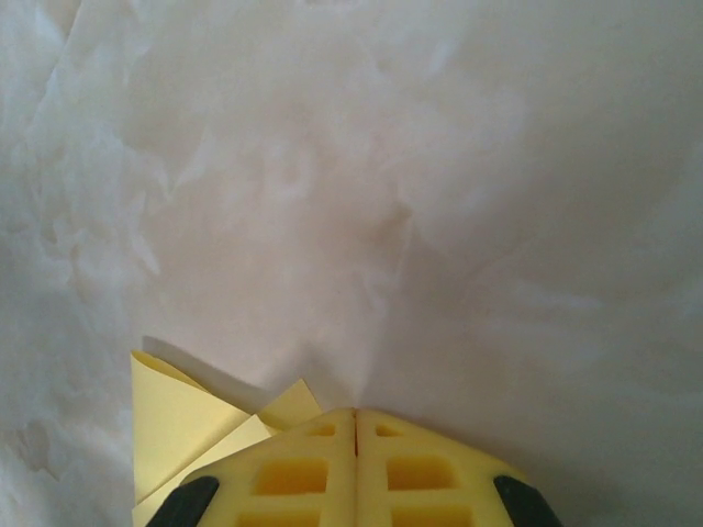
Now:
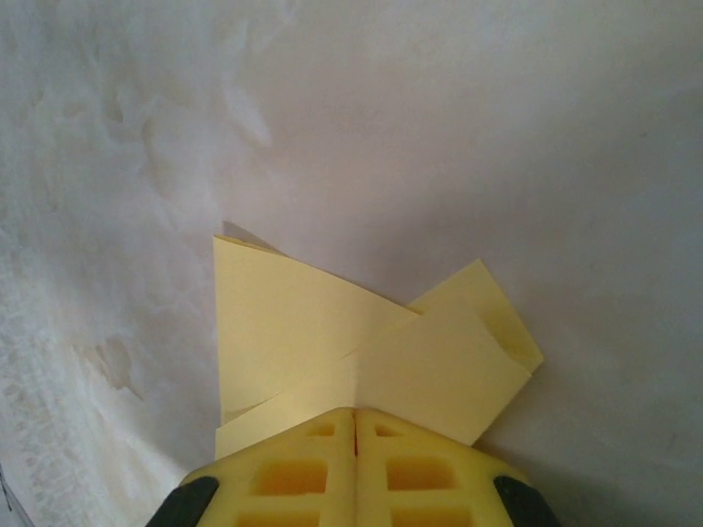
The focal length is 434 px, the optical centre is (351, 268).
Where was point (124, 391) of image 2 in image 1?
[41, 472]
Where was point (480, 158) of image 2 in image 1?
[271, 297]
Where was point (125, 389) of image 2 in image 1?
[42, 470]
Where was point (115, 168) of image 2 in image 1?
[48, 277]
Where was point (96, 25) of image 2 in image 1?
[40, 172]
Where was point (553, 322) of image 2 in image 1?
[314, 398]
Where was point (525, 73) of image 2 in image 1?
[287, 252]
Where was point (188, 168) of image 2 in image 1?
[104, 284]
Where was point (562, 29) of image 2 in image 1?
[300, 233]
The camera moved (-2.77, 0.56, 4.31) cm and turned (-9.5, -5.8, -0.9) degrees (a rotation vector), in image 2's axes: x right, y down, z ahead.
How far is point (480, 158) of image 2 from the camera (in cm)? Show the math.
Same point in image 1: (271, 297)
Lens distortion: small
With the camera's turn undone = (271, 297) rotated by (9.5, 5.8, 0.9) degrees = (316, 224)
Disparity in x = 316 - 480 = -164 px
Pixels from centre = 316 - 351 = -35 px
Depth = (focal length · move right - pixels from centre · move ahead) / disparity = (434 · (-2.77) - (-35) · 4.31) / (-164) = (-1202.18 - (-150.85)) / (-164) = -1051.33 / (-164) = 6.4 cm
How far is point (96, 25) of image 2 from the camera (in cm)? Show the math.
Same point in image 1: (40, 172)
Lens distortion: small
With the camera's turn undone = (40, 172) rotated by (9.5, 5.8, 0.9) degrees = (91, 97)
Disparity in y = 97 - 25 = 72 px
Pixels from centre = 97 - 268 = -171 px
Depth = (focal length · move down - pixels from centre · move ahead) / disparity = (434 · 0.56 - (-171) · 4.31) / 72 = (243.04 - (-737.01)) / 72 = 980.05 / 72 = 13.6 cm
